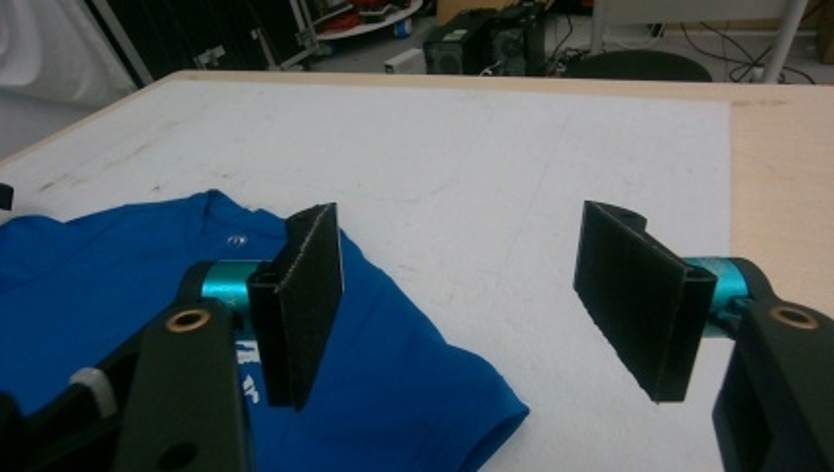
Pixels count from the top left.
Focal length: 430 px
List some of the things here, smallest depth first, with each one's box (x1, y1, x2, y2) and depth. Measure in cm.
blue t-shirt: [0, 191, 529, 470], 21.1 cm
black stool: [563, 49, 712, 83], 93.7 cm
black electronic device: [423, 8, 498, 75], 156.6 cm
black electronic device: [490, 2, 547, 77], 161.3 cm
white box: [384, 47, 427, 75], 189.8 cm

